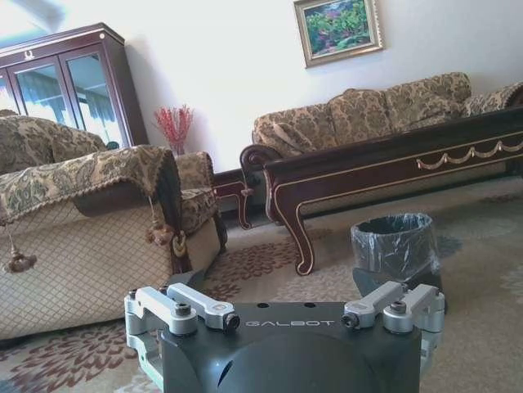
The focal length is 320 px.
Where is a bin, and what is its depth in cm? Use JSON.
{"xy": [394, 244], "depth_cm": 83.4}
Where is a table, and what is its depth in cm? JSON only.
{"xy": [384, 168], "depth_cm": 132.7}
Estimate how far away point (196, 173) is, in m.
1.964
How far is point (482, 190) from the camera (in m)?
2.193
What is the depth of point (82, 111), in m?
3.062
